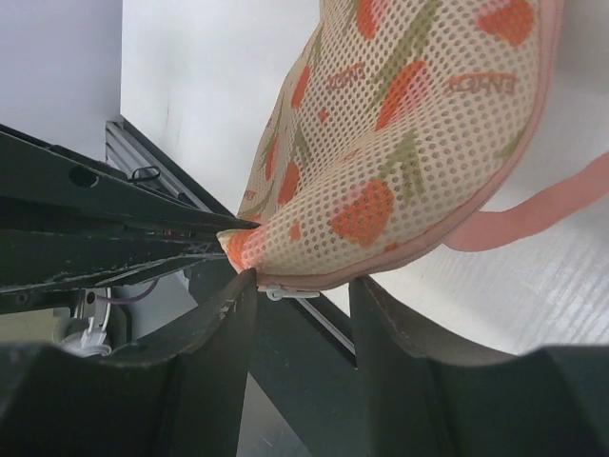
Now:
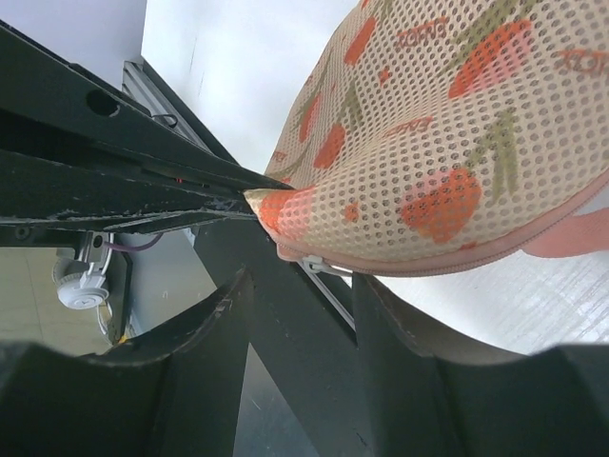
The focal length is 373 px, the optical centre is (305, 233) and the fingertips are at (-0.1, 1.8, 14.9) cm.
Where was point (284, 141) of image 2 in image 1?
[253, 180]
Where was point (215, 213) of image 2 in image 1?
[194, 257]
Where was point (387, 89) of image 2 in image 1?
[327, 127]
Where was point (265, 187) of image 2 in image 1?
[235, 227]
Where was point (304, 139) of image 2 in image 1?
[270, 177]
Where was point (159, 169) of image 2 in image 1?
[139, 226]
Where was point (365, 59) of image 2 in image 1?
[306, 103]
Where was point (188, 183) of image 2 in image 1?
[167, 233]
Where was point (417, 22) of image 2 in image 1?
[341, 67]
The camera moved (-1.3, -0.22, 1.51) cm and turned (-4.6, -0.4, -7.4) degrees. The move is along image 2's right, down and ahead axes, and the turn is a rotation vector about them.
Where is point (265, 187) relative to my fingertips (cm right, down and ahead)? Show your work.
Match in image 1: (235, 227)
Lens distortion: small
Without the rotation = (235, 227) rotated by (4.6, 0.4, 7.4) degrees = (241, 188)
Shift in x = 241 − 265 = -24 px
Pixels from centre = 241 − 305 = -64 px
Depth = (focal length × move right − pixels from centre × move ahead) ÷ shift = (373 × (-1.3) − (-64) × 1.51) ÷ (-24) = (-484.9 − (-96.64)) ÷ (-24) = -388.26 ÷ (-24) = 16.2 cm
Right of the camera = (x − centre x) × depth ÷ focal length = (265 − 305) × 16.2 ÷ 373 = -1.7 cm
Down from the camera = (y − centre y) × depth ÷ focal length = (187 − 233) × 16.2 ÷ 373 = -2.0 cm
From the fingertips = (right, down, depth) − fingertips = (-1.7, -2.0, 16.2) − (-0.1, 1.8, 14.9) = (-1.6, -3.8, 1.3) cm
If I closed now, would that point be between the fingertips? no
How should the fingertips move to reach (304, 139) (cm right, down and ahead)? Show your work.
Match in image 1: (270, 177)
Lens distortion: small
Without the rotation = (270, 177) rotated by (4.6, 0.4, 7.4) degrees = (282, 142)
Shift in x = 282 − 304 = -22 px
Pixels from centre = 282 − 305 = -23 px
Depth = (focal length × move right − pixels from centre × move ahead) ÷ shift = (373 × (-1.3) − (-23) × 1.51) ÷ (-22) = (-484.9 − (-34.73)) ÷ (-22) = -450.17 ÷ (-22) = 20.5 cm
Right of the camera = (x − centre x) × depth ÷ focal length = (304 − 305) × 20.5 ÷ 373 = -0.1 cm
Down from the camera = (y − centre y) × depth ÷ focal length = (139 − 233) × 20.5 ÷ 373 = -5.2 cm
From the fingertips = (right, down, depth) − fingertips = (-0.1, -5.2, 20.5) − (-0.1, 1.8, 14.9) = (0.0, -7.0, 5.6) cm
If I closed now, would that point be between the fingertips? no
